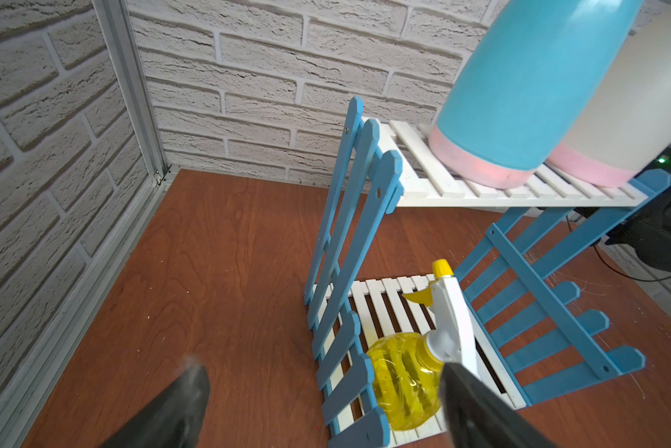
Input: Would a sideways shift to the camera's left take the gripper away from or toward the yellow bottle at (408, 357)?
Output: Away from.
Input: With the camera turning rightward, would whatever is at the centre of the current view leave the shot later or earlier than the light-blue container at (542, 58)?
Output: Earlier.
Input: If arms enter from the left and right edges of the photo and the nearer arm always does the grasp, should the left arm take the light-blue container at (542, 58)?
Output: No.
